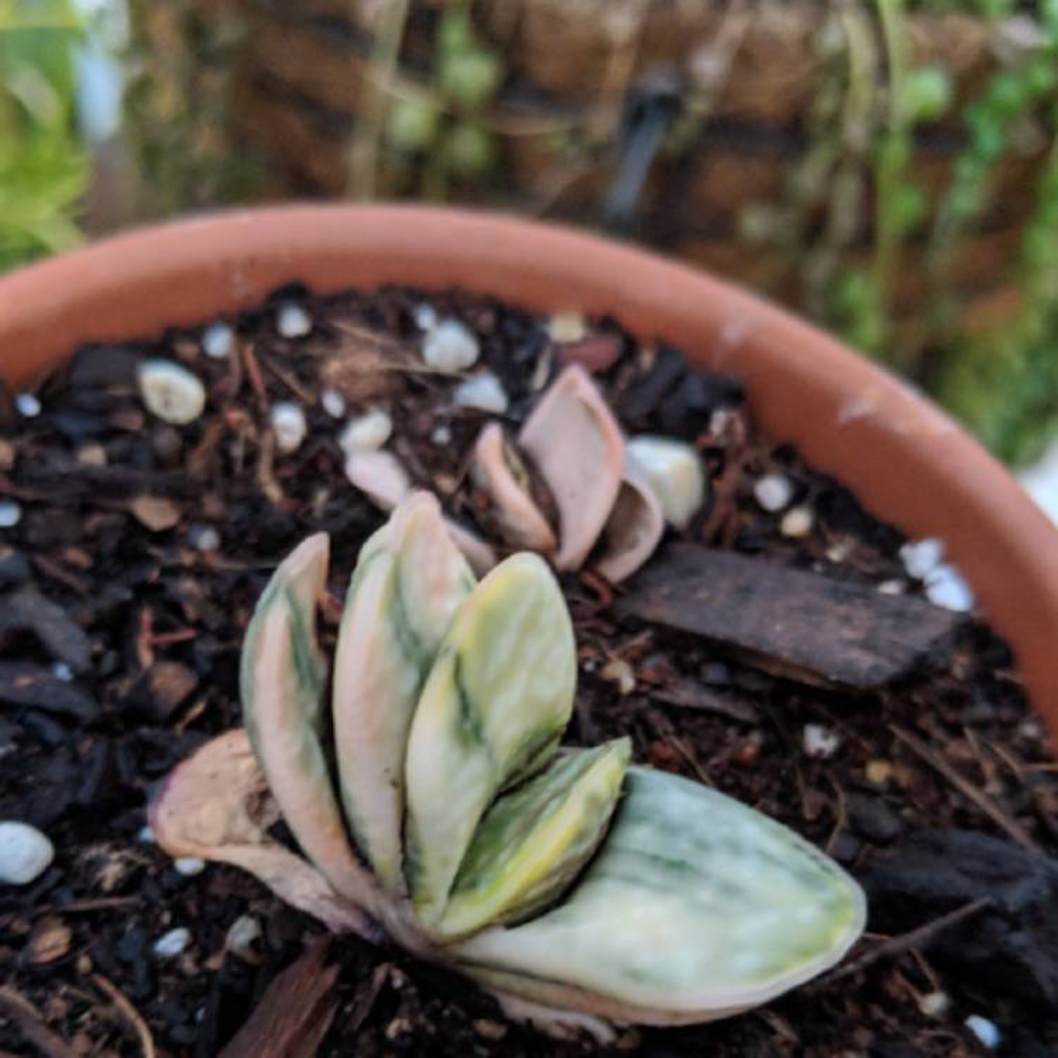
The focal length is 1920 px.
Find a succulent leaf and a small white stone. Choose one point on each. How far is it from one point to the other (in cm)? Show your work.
Succulent leaf: at (677, 914), depth ≈ 12.9 cm
Small white stone: at (670, 476), depth ≈ 17.7 cm
Gap across the image ≈ 3.1 cm
Depth gap = 17.7 - 12.9 = 4.8 cm
Total distance = √(gap across the image² + depth gap²) = √(3.1² + 4.8²) = 5.7 cm
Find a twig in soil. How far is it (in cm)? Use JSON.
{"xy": [906, 941], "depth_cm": 14.8}
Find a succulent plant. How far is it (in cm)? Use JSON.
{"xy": [490, 803], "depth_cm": 13.4}
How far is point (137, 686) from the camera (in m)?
0.160
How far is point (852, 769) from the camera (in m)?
0.162
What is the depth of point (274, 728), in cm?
13.0
